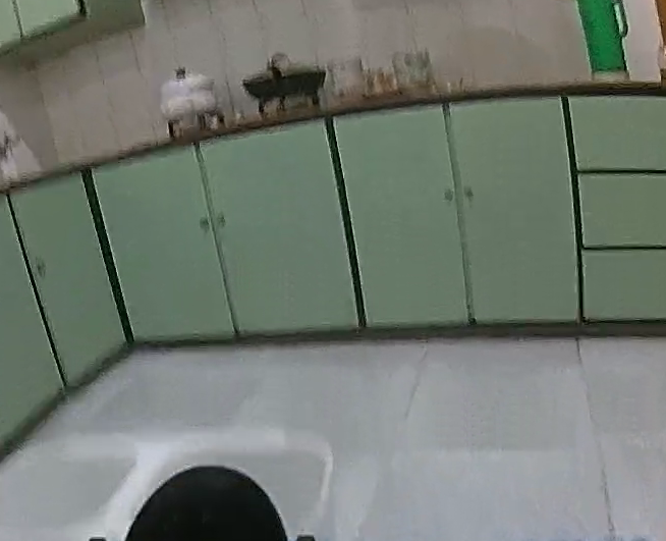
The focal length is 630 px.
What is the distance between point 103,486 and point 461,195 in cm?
176.7

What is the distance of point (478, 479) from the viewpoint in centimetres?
126.0

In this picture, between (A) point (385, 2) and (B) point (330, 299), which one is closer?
(B) point (330, 299)

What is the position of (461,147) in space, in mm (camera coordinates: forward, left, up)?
(1863, -398, 382)

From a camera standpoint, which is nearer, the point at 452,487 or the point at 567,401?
the point at 452,487

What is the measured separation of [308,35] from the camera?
240.9 centimetres

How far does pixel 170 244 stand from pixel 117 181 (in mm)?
308

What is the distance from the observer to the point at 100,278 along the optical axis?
2.226 meters

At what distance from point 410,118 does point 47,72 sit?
6.111 ft

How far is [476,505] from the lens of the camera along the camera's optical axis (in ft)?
3.839

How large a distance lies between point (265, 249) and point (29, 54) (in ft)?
4.873

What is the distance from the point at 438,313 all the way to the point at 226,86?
4.259ft

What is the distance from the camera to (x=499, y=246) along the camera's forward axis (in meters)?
1.914

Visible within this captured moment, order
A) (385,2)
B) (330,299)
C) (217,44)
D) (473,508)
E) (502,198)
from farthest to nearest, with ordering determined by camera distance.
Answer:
(217,44)
(385,2)
(330,299)
(502,198)
(473,508)

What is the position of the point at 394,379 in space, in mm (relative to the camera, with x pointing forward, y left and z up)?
(1804, -183, -311)

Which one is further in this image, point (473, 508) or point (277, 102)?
point (277, 102)

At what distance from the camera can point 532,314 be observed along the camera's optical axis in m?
1.946

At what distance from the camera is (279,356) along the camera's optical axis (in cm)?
211.8

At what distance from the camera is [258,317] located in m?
2.208

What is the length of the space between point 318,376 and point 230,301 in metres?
0.500

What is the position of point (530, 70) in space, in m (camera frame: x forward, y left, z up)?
(2.240, -0.771, 0.782)

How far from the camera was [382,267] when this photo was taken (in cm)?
204.0

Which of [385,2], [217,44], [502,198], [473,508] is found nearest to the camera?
[473,508]
